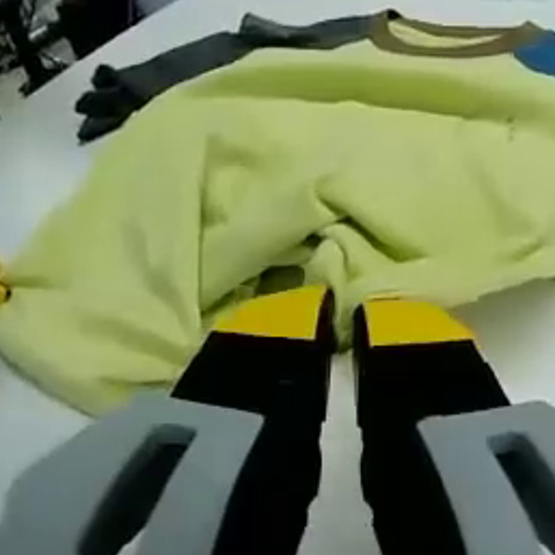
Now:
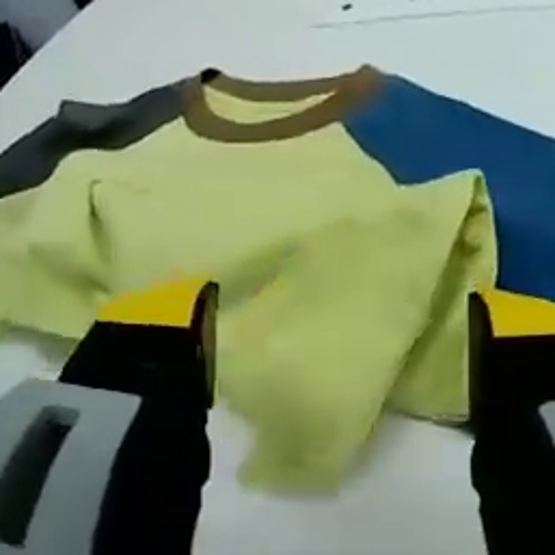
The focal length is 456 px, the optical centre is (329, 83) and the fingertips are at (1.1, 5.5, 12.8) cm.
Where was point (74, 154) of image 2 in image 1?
[262, 49]
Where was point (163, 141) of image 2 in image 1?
[351, 51]
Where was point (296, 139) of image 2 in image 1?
[472, 59]
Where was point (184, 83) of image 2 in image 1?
[368, 17]
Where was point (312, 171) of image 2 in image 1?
[488, 80]
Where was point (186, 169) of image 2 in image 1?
[377, 69]
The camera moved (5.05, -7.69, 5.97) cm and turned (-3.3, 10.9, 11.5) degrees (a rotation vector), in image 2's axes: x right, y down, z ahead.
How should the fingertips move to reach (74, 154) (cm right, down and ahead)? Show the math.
Match in image 1: (262, 49)
Lens distortion: too large to triangulate
Depth ≈ 27.4 cm
Right of the camera ≈ -17.4 cm
Down from the camera ≈ 4.9 cm
Offset = (right, down, depth) - fingertips = (-17.4, 4.9, 27.4) - (1.1, 5.5, 12.8) = (-18.5, -0.6, 14.6) cm
Would the fingertips close on that exact spot? no
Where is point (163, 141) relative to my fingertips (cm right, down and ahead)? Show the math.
Match in image 1: (351, 51)
Lens distortion: small
Without the rotation = (351, 51) rotated by (3.3, -10.9, -11.5) degrees = (255, 29)
Parallax in y = 29 - 141 = -112 px
Pixels from centre = 29 - 83 = -54 px
Depth = (focal length · move down - pixels from centre · move ahead) / parallax = (456 · (-7.69) - (-54) · 5.97) / (-112) = (-3506.64 - (-322.38)) / (-112) = -3184.26 / (-112) = 28.4 cm
Right of the camera ≈ -11.0 cm
Down from the camera ≈ 3.8 cm
Offset = (right, down, depth) - fingertips = (-11.0, 3.8, 28.4) - (1.1, 5.5, 12.8) = (-12.1, -1.7, 15.6) cm
Would the fingertips close on that exact spot? no
